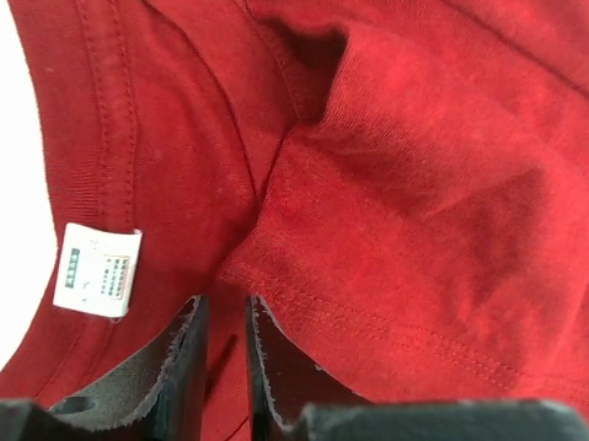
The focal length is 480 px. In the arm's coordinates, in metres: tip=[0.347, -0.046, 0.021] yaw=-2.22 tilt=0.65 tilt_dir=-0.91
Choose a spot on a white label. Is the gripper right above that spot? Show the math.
White label: pixel (96, 270)
Where the gripper would land: (225, 298)
Offset right in the picture ~ -0.038 m
Offset up in the picture ~ 0.011 m
Picture right, in the arm's axes = (cos(yaw), sin(yaw)) = (cos(-2.22), sin(-2.22)) = (-0.605, -0.797)
Picture up, in the arm's axes = (-sin(yaw), cos(yaw)) = (0.797, -0.605)
Move = offset right * picture right + offset up * picture up = -0.038 * (-0.605, -0.797) + 0.011 * (0.797, -0.605) = (0.032, 0.024) m
New position = tip + move = (0.347, -0.046) + (0.032, 0.024) = (0.379, -0.022) m
Length of the move = sqrt(0.032**2 + 0.024**2) = 0.040 m
Lined up (within 0.02 m)? 0.040 >= 0.02, so no
